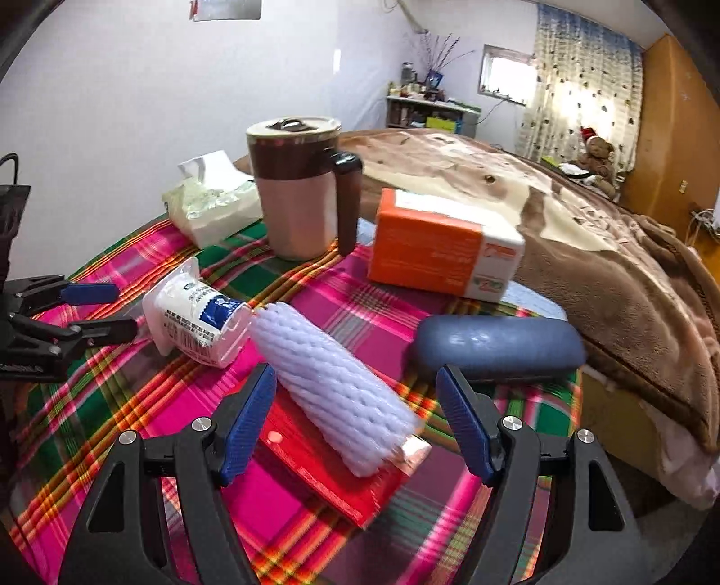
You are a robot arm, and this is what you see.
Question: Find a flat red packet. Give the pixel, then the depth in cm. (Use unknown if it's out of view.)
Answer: (316, 458), 12cm

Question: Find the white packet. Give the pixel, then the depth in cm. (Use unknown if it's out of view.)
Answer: (198, 321), 15cm

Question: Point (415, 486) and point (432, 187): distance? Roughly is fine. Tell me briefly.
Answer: About 67cm apart.

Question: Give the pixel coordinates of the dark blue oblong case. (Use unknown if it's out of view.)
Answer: (495, 346)

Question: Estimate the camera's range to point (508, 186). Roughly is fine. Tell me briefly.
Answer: About 68cm from the camera.

